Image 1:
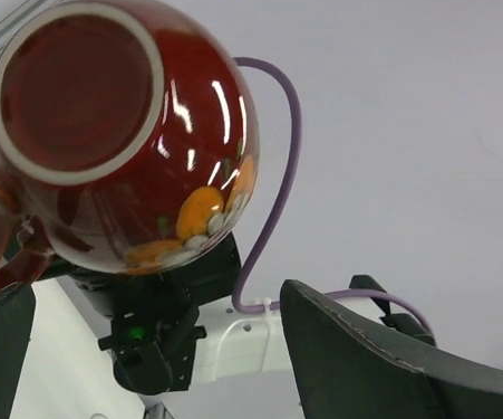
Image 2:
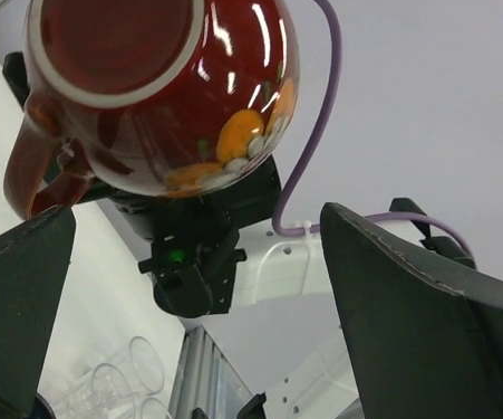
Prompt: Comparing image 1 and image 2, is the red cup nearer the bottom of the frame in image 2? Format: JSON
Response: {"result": "no"}

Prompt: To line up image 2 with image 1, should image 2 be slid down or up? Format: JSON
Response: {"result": "down"}

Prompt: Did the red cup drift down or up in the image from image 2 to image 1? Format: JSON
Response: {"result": "down"}

